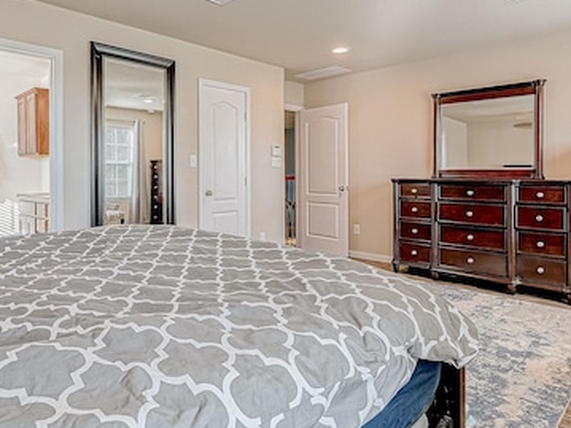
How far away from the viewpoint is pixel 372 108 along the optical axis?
5334mm

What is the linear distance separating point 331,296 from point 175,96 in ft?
10.7

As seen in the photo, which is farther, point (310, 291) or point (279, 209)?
point (279, 209)

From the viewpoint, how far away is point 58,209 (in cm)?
304

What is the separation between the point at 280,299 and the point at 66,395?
0.59m

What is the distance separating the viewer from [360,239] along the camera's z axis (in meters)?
5.61

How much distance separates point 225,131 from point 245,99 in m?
0.52

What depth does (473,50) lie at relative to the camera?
4549mm

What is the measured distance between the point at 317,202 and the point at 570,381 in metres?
3.68

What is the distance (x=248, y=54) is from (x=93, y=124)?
200 centimetres

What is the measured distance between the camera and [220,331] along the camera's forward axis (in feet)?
2.95

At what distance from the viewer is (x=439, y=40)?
4.15 meters

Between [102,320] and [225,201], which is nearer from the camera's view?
[102,320]

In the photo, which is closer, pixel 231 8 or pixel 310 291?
pixel 310 291

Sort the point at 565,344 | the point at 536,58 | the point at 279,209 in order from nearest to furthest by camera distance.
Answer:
the point at 565,344, the point at 536,58, the point at 279,209

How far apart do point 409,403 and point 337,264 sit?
45cm

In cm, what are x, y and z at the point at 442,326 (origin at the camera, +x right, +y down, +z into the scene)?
(43, 30, 127)

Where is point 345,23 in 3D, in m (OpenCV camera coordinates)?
(0.51, -1.66, 3.52)

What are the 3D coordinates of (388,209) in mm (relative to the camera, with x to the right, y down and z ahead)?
(1226, -94, 5332)

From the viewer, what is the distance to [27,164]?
474 centimetres

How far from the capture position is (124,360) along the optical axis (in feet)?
2.44

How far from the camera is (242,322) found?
38.0 inches

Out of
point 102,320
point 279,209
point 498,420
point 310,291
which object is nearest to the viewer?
point 102,320
